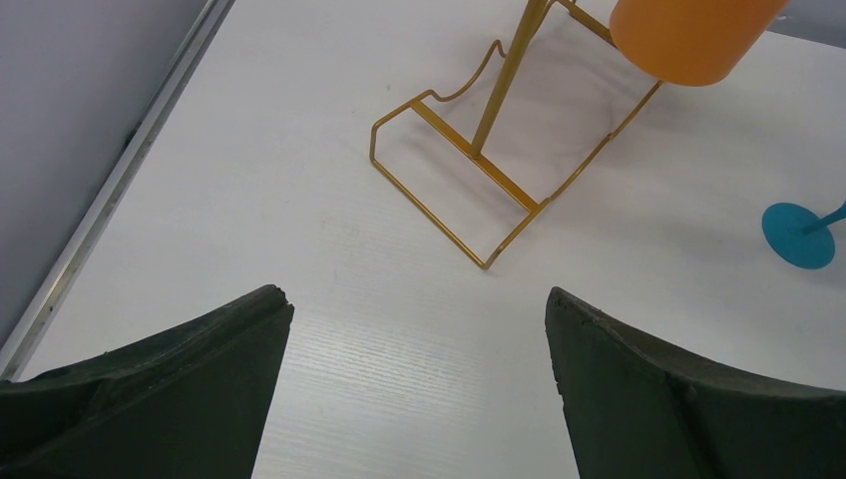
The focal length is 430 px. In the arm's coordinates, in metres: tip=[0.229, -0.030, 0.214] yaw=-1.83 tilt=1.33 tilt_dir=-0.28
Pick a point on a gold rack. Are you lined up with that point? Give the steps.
Gold rack: pixel (521, 39)
Going straight down, the gripper lands at: (395, 378)
Offset right in the image ≈ 0.063 m
Offset up in the image ≈ 0.176 m
Image right, in the arm's axes = (cos(yaw), sin(yaw)) = (cos(-1.83), sin(-1.83)) = (-0.256, -0.967)
Image up, in the arm's axes = (-sin(yaw), cos(yaw)) = (0.967, -0.256)
Move = offset right × image right + offset up × image up = 0.063 × (-0.256, -0.967) + 0.176 × (0.967, -0.256) = (0.154, -0.106) m
Goal = tip + move = (0.229, -0.030) + (0.154, -0.106) = (0.383, -0.136) m
Distance to move = √(0.154² + (-0.106)²) = 0.187 m
Lined up (within 0.02 m)? 0.187 ≥ 0.02, so no
